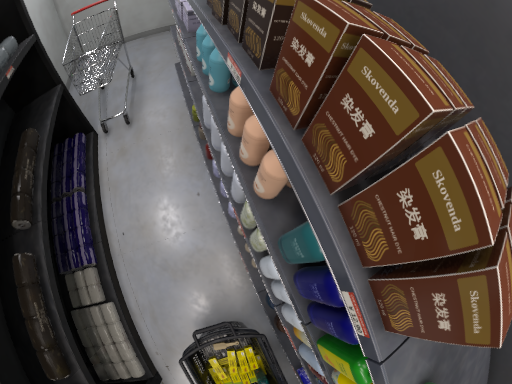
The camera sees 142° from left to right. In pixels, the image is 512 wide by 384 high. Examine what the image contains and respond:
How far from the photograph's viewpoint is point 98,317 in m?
0.811

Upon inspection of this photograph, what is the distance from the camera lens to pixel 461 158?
8.6 cm

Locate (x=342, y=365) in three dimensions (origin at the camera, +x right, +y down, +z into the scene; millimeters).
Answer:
(176, 352, 289)

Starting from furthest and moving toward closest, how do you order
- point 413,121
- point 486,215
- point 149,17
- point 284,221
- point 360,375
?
point 149,17 → point 284,221 → point 360,375 → point 413,121 → point 486,215

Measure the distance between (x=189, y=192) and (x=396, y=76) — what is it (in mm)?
1387

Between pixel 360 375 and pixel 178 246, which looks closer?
pixel 360 375

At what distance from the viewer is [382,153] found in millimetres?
152

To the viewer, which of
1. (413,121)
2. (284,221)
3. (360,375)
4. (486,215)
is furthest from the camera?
(284,221)

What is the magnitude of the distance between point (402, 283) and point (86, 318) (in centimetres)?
149.3

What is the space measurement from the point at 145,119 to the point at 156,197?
2.426 feet

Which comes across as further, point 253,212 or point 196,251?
point 196,251

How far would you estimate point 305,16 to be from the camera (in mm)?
159

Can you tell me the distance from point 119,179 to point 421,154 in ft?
5.442

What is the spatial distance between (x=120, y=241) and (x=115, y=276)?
0.800 feet

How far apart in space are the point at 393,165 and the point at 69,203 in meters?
1.651

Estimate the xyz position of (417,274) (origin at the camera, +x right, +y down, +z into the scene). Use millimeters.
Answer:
(155, 79, 145)

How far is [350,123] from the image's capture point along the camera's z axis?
0.577 feet

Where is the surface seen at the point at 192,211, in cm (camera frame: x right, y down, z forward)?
(-42.4, 13.0, 133.4)

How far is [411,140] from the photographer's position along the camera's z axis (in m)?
0.147

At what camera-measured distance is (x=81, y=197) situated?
103.4cm

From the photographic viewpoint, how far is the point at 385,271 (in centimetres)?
20.4

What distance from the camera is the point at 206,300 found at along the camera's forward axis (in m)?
1.146

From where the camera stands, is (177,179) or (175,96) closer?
(177,179)
